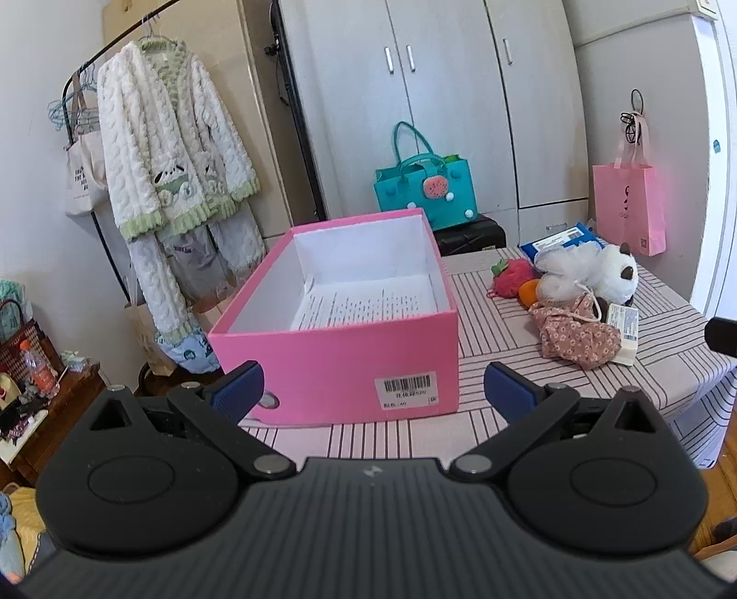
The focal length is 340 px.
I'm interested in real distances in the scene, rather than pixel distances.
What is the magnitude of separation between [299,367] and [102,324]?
136.6cm

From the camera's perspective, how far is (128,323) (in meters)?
1.26

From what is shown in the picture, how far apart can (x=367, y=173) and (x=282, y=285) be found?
0.79 m

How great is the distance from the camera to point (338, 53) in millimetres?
947

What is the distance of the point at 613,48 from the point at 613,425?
50.40 inches

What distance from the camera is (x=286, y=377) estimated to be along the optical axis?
0.898 ft

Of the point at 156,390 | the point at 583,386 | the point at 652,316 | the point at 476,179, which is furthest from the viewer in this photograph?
the point at 156,390

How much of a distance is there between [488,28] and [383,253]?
1.01 metres

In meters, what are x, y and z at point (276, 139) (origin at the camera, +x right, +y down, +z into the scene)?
(-0.366, -0.559, 1.213)

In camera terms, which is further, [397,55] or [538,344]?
[397,55]

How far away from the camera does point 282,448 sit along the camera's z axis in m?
0.28

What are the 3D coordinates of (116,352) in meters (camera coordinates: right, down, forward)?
(-1.094, 0.288, 1.164)

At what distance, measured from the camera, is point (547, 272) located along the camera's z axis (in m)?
0.34

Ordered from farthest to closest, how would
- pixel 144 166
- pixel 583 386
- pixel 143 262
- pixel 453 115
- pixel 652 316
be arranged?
pixel 453 115, pixel 143 262, pixel 144 166, pixel 652 316, pixel 583 386

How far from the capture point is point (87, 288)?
41.68 inches

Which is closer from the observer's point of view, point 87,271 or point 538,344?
point 538,344

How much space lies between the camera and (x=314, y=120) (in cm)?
104.8

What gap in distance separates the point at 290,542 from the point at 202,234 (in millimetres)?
1409

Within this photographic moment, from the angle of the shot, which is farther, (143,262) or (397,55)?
(397,55)

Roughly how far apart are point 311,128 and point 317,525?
3.850ft

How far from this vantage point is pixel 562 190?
116.9 centimetres

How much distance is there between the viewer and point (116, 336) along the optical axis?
117.7 centimetres

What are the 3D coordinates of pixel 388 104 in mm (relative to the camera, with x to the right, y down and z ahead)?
(54, -597, 1033)
